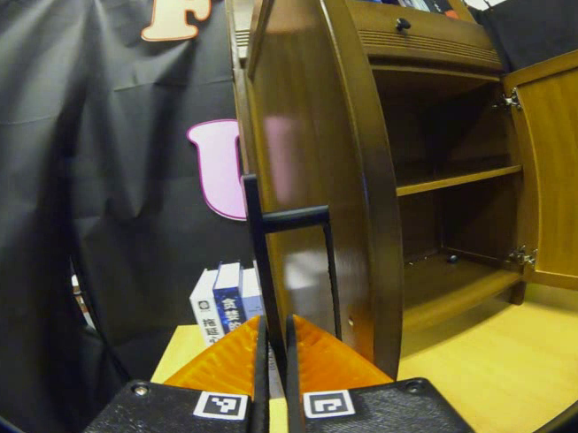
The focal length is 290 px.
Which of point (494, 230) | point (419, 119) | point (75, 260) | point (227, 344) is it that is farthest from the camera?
point (419, 119)

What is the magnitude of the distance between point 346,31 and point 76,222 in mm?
593

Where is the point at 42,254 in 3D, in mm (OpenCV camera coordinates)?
(-446, 96, 367)

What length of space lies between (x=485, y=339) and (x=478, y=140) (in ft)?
1.67

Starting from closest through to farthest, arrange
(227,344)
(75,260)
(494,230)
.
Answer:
(227,344), (75,260), (494,230)

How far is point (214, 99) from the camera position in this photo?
674mm

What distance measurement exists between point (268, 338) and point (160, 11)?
37.36 inches

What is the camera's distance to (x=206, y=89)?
66.4 centimetres

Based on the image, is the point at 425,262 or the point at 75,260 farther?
the point at 425,262

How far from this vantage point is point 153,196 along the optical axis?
2.102 ft

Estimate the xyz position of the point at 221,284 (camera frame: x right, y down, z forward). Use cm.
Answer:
(-9.0, 10.8, 36.9)

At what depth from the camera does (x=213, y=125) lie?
682mm

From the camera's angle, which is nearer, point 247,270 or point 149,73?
point 247,270

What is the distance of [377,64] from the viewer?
348 millimetres

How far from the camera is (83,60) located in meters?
0.44

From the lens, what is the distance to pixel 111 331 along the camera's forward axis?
505 mm

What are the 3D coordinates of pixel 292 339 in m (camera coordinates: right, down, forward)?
(0.002, 0.063, 0.116)

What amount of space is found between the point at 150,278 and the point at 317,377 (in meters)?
0.68

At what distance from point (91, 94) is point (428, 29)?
741mm

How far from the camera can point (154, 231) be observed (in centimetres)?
65.4

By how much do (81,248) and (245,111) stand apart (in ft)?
1.50

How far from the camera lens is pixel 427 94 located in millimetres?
523

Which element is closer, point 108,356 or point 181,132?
point 108,356
